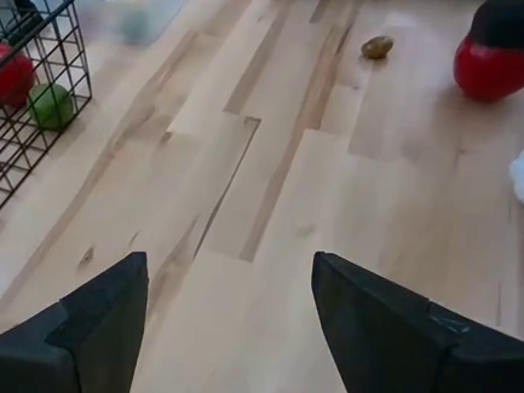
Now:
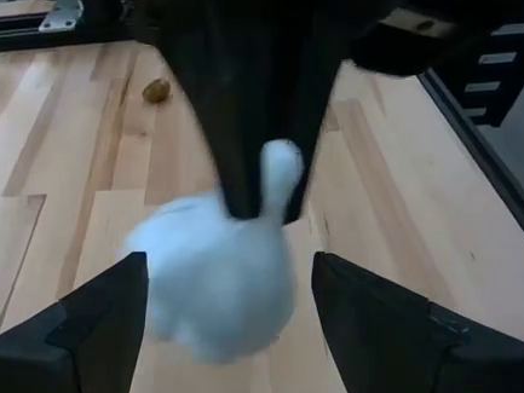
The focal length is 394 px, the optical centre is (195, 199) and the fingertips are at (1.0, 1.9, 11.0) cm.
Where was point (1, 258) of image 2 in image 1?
[220, 161]
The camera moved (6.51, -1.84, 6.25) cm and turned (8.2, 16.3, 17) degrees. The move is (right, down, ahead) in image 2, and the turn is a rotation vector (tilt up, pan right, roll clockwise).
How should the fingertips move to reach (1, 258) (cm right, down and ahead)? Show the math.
Same point in image 1: (220, 161)
Lens distortion: small
With the camera's turn undone = (220, 161) rotated by (-8.2, -16.3, -17) degrees = (104, 228)
Shift in x = 104 - 1 = 103 px
Pixels from centre = 104 - 195 = -91 px
Depth = (focal length * move right - pixels from centre * move ahead) / shift = (394 * 6.51 - (-91) * 6.25) / 103 = (2564.94 - (-568.75)) / 103 = 3133.69 / 103 = 30.4 cm
Right of the camera = (x - centre x) * depth / focal length = (1 - 195) * 30.4 / 394 = -15.0 cm
Down from the camera = (y - centre y) * depth / focal length = (258 - 199) * 30.4 / 394 = 4.6 cm
From the fingertips = (right, down, depth) - fingertips = (-15.0, 4.6, 30.4) - (1.0, 1.9, 11.0) = (-16.0, 2.7, 19.4) cm
Between the fingers? no
